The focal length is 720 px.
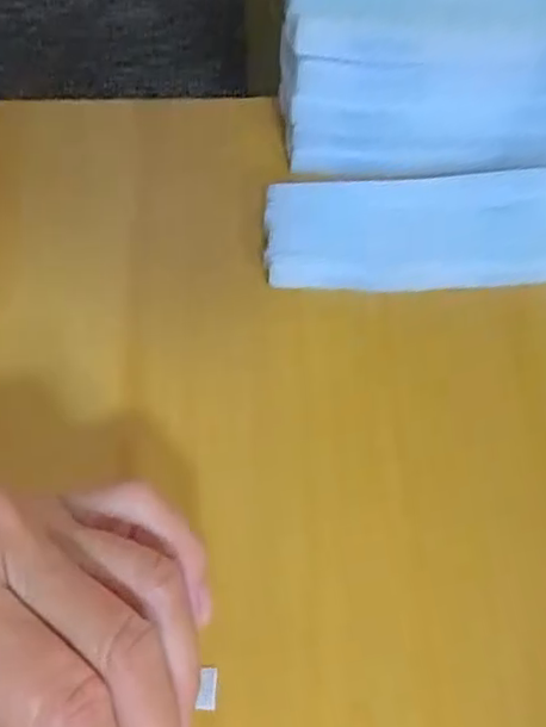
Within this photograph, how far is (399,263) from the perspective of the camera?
0.278m

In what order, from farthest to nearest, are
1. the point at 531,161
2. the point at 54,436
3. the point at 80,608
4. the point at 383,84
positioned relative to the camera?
the point at 531,161 → the point at 383,84 → the point at 54,436 → the point at 80,608

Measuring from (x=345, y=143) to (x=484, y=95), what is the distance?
5.1 centimetres

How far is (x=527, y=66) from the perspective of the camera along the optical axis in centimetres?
27.2

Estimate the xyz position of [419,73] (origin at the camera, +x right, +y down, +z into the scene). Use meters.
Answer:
(0.048, -0.096, 0.270)

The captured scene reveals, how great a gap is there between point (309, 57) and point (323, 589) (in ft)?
0.588

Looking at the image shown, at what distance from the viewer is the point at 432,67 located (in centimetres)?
26.8

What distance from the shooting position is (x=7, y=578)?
14.7 cm

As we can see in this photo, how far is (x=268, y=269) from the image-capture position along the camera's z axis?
27.9cm

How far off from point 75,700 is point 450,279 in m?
0.205

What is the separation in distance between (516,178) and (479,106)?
32mm

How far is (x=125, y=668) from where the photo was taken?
147mm

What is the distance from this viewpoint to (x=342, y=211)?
282 millimetres

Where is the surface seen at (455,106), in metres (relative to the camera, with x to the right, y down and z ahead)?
(0.064, -0.088, 0.280)

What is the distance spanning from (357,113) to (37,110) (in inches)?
5.49

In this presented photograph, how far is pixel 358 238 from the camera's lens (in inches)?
10.96

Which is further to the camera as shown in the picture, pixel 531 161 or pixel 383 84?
pixel 531 161

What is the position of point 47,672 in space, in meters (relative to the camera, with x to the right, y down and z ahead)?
(-0.046, 0.063, 0.137)

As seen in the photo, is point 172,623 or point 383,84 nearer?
point 172,623

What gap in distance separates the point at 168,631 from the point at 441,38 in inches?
8.20

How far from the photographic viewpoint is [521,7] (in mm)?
257

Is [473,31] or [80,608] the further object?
[473,31]

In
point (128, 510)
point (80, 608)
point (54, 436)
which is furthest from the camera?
point (54, 436)
